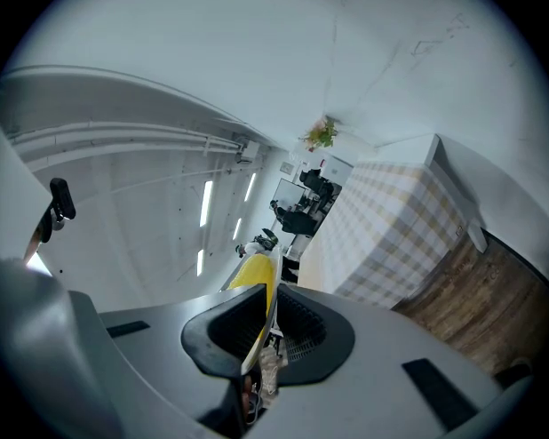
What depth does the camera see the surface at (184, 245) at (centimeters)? Looks like 330.3 cm.
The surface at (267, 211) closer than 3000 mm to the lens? nope
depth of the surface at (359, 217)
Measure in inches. The depth is 18.2 in.
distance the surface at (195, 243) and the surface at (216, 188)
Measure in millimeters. The distance is about 1806 mm.
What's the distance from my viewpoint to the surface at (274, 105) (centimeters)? Maybe 63.4 cm.
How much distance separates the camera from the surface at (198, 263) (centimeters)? I'd estimate 354.7 cm.
